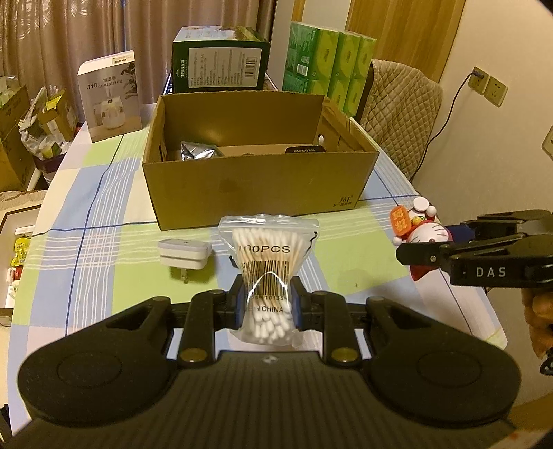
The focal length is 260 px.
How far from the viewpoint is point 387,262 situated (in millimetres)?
382

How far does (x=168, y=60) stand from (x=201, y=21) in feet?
0.974

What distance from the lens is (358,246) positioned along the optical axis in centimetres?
39.7

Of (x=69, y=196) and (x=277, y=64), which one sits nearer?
(x=69, y=196)

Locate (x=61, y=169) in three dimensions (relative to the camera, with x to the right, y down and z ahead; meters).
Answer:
(-0.457, -0.110, 0.419)

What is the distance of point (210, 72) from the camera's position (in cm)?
46.5

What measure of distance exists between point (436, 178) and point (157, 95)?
1578mm

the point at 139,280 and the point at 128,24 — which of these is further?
the point at 128,24

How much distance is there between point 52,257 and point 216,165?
30.5 cm

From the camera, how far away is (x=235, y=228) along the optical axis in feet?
0.557

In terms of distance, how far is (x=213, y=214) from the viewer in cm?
36.8

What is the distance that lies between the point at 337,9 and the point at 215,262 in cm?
82.5

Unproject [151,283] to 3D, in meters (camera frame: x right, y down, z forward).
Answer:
(-0.158, 0.085, 0.309)

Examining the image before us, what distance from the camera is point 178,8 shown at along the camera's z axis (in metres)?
0.987

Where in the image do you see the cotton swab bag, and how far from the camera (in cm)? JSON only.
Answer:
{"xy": [268, 256], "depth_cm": 15.6}

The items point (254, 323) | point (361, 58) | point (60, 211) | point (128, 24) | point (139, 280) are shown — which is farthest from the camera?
point (128, 24)

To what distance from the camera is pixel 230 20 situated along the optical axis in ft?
3.627

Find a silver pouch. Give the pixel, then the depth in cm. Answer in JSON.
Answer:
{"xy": [197, 152], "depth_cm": 43.6}

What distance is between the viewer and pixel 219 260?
35.0cm
